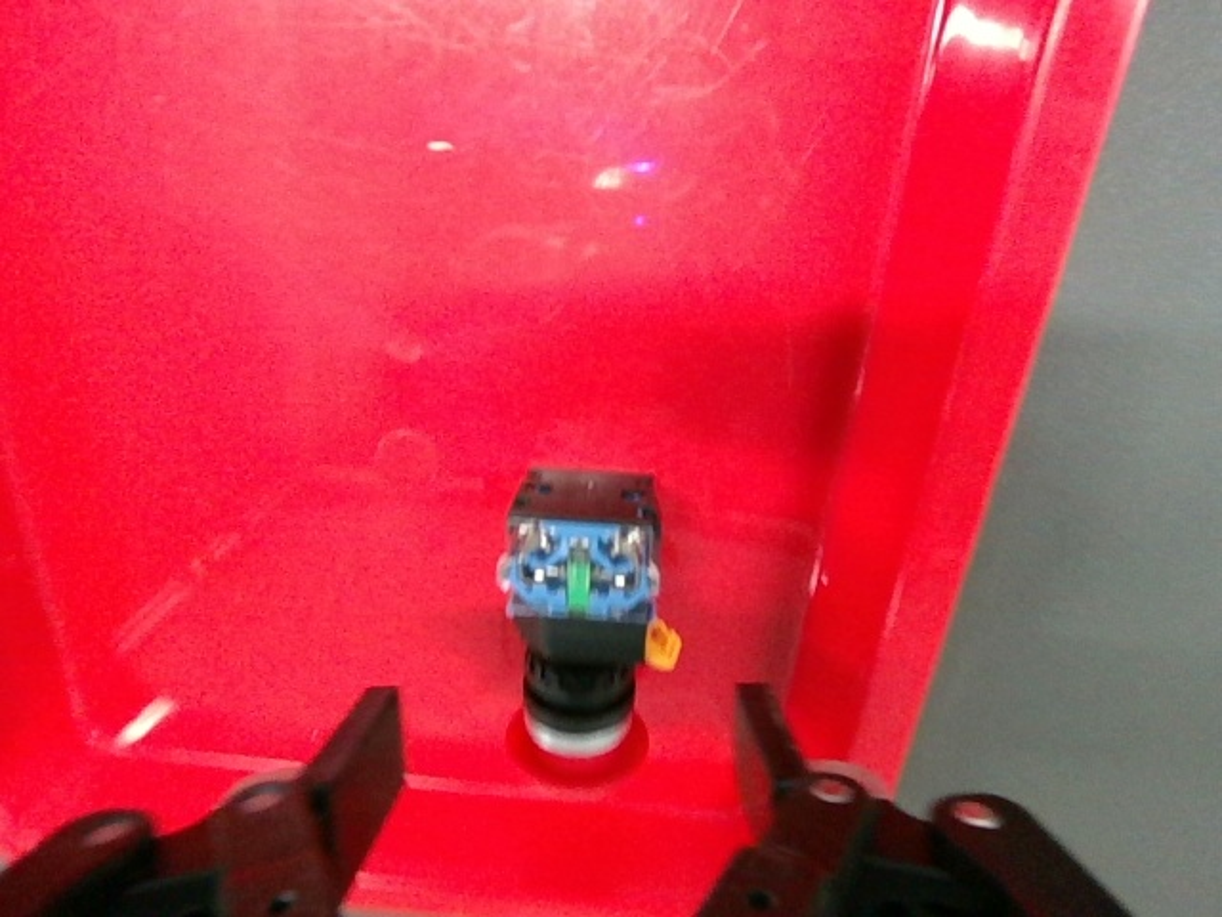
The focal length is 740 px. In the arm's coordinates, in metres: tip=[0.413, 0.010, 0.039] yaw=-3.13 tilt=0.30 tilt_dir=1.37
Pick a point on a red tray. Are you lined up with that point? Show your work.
Red tray: at (350, 262)
Spot straight below the gripper: (578, 696)
Offset right in the picture: about -0.052 m
Offset up in the picture: about 0.101 m
Picture right, in the arm's axes = (cos(yaw), sin(yaw)) = (cos(-3.13), sin(-3.13)) = (-1.000, -0.012)
Picture up, in the arm's axes = (-sin(yaw), cos(yaw)) = (0.012, -1.000)
Move = offset right * picture right + offset up * picture up = -0.052 * (-1.000, -0.012) + 0.101 * (0.012, -1.000) = (0.053, -0.100) m
New position = tip + move = (0.413, 0.010) + (0.053, -0.100) = (0.466, -0.090) m
Length of the move = sqrt(0.053^2 + (-0.100)^2) = 0.113 m
Lined up (within 0.02 m)? 0.113 >= 0.02, so no
